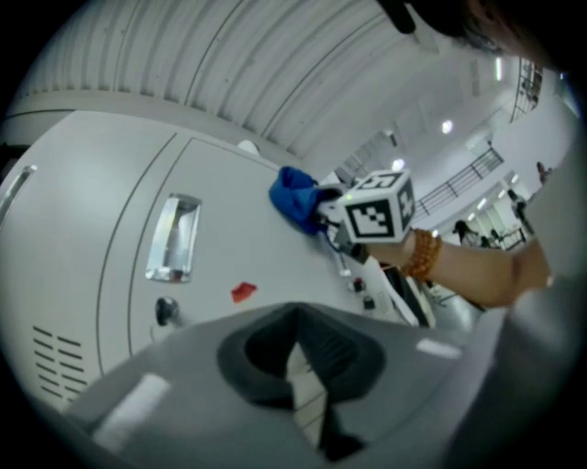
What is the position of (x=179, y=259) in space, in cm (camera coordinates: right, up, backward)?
(-11.4, -2.5, -11.3)

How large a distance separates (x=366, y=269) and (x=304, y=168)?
4.437ft

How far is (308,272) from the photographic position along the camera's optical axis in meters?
0.216

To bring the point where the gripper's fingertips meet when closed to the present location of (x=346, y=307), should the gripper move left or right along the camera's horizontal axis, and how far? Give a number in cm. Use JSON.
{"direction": "right", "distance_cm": 8.8}

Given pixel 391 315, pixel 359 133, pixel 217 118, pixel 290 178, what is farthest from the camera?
pixel 359 133

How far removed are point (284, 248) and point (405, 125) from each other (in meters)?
5.031

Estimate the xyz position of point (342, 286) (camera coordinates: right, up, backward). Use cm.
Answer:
(9.5, -10.3, -25.5)

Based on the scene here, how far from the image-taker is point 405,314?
73.1cm

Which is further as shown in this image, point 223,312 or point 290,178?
point 290,178

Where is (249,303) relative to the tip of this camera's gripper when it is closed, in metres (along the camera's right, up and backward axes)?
(-0.056, -0.022, -0.028)

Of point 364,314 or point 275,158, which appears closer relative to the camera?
point 364,314

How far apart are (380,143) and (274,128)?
159.04 inches

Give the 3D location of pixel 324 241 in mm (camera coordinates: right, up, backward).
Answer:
(63, -15, -288)

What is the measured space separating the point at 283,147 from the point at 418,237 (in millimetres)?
1495

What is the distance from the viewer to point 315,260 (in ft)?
0.794

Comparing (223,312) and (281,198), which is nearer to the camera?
(223,312)

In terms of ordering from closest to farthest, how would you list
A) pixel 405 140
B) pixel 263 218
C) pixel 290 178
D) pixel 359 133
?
1. pixel 263 218
2. pixel 290 178
3. pixel 359 133
4. pixel 405 140

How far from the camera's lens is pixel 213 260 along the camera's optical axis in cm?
13.6

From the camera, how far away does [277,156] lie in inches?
46.33

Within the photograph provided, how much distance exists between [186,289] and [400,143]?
5.365m

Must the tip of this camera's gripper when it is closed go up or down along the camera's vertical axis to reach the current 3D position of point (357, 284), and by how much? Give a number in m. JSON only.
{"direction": "down", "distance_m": 0.048}

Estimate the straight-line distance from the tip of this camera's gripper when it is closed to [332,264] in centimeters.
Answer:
17.2

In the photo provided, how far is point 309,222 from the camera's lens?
241 millimetres

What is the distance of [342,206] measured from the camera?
0.159 meters

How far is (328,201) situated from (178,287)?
0.745 feet

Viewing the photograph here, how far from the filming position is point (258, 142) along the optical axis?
1.088 metres

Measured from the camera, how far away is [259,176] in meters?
0.258
